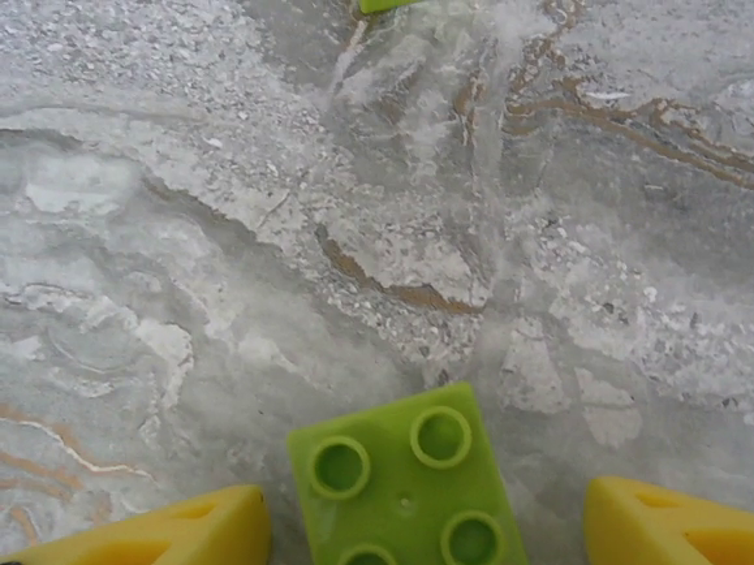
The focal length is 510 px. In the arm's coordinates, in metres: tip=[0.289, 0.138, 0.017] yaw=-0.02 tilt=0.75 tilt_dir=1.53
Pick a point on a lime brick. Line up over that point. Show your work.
Lime brick: at (406, 501)
Going straight down, the gripper lands at: (424, 505)
Gap right in the image: about -0.003 m
Gap up in the image: about 0.002 m
Image right, in the arm's axes = (cos(yaw), sin(yaw)) = (cos(-0.02), sin(-0.02)) = (1.000, -0.020)
Image up, in the arm's axes = (-sin(yaw), cos(yaw)) = (0.020, 1.000)
Move = gap right * image right + gap up * image up = -0.003 * (1.000, -0.020) + 0.002 * (0.020, 1.000) = (-0.003, 0.002) m
Goal = tip + move = (0.289, 0.138) + (-0.003, 0.002) = (0.286, 0.140) m
Distance to move = sqrt((-0.003)^2 + 0.002^2) = 0.004 m
Lined up before moving (within 0.02 m)? 0.004 < 0.02, so yes
